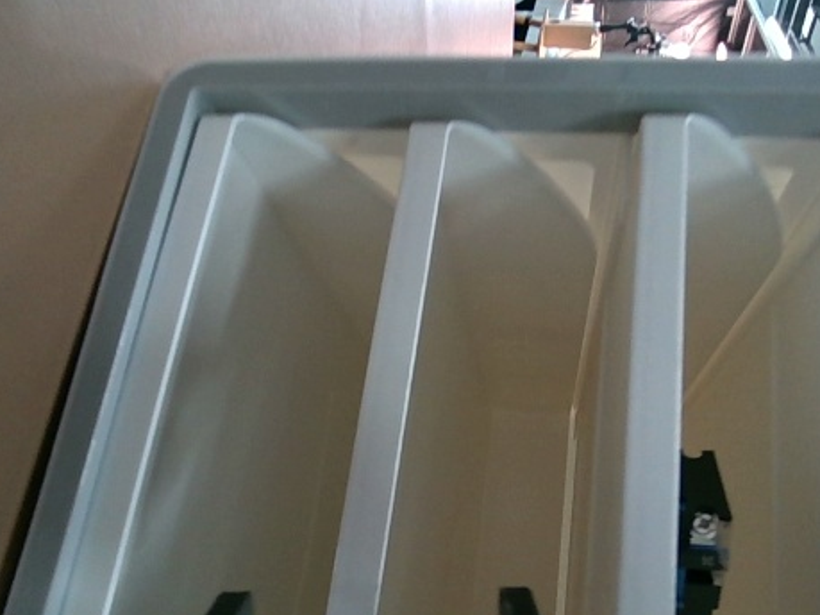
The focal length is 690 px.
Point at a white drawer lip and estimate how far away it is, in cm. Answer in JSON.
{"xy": [379, 462], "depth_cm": 17.2}
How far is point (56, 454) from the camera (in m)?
0.178
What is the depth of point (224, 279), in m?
0.216
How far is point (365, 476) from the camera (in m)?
0.172
